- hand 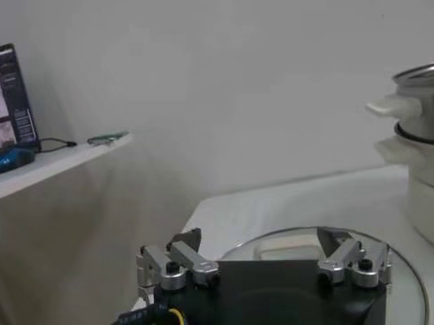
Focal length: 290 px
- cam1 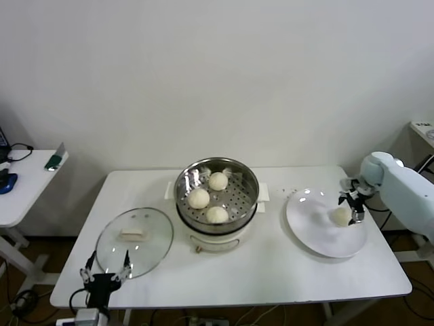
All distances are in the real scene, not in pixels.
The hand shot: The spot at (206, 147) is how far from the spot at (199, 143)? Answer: 0.021 m
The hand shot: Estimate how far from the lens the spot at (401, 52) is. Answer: 0.575 m
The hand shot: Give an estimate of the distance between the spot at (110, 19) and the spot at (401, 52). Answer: 0.656 m
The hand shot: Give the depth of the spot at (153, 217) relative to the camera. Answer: 0.821 m
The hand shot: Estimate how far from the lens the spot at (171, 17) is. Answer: 0.667 m
